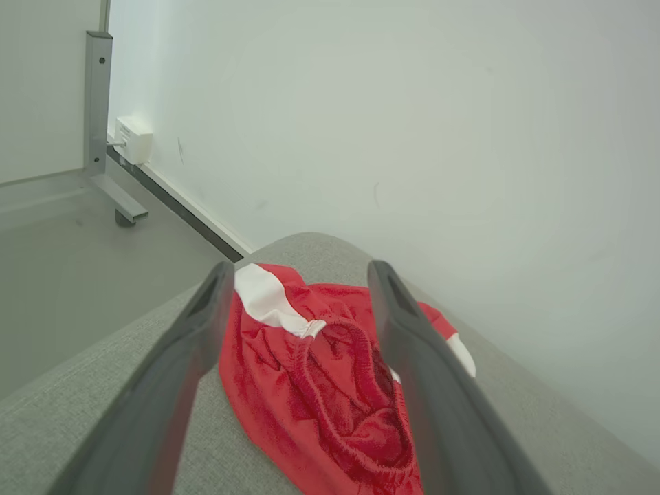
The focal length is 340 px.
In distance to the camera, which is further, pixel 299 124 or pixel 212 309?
pixel 299 124

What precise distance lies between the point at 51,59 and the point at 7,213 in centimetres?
35.2

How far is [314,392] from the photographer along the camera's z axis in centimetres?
22.8

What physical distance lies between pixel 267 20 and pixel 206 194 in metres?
0.39

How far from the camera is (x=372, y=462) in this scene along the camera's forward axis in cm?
20.5

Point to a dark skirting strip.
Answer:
[179, 210]

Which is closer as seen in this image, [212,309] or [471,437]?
[471,437]

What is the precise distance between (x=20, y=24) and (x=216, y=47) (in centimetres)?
32.9

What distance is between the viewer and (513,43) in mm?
466

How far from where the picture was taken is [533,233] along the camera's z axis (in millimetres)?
518

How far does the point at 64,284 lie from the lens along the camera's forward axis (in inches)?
23.07

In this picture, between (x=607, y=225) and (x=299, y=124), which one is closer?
(x=607, y=225)

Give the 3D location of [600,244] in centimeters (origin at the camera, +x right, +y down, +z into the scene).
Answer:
(37.6, -0.4, 48.7)

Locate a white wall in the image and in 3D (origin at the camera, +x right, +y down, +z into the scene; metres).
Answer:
(475, 104), at (0.209, -0.206, 0.504)

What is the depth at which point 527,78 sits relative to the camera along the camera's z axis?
18.54 inches

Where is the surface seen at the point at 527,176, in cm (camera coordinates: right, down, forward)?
(28.2, -10.1, 50.2)

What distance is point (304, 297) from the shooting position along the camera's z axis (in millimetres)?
294

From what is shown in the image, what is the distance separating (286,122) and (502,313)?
510 millimetres

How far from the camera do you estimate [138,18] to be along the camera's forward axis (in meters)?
0.72
